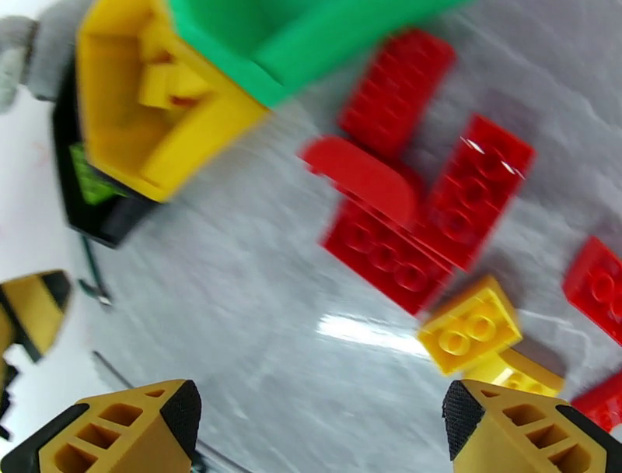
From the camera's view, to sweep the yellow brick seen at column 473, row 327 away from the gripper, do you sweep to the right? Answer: Yes.
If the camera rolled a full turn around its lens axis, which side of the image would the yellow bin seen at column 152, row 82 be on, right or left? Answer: Left.
